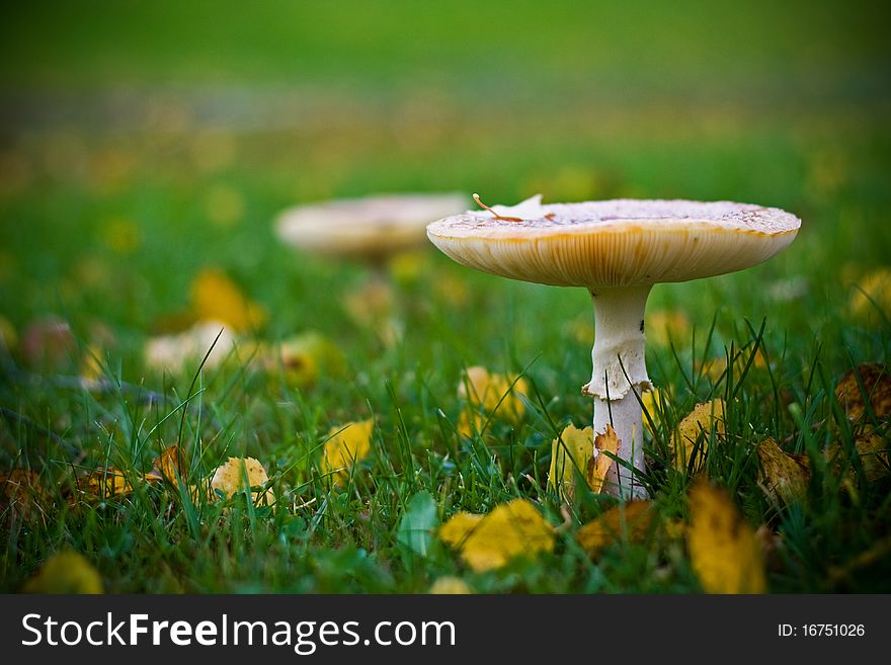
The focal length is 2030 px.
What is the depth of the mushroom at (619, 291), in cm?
76.5
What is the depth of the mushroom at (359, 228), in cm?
114.3
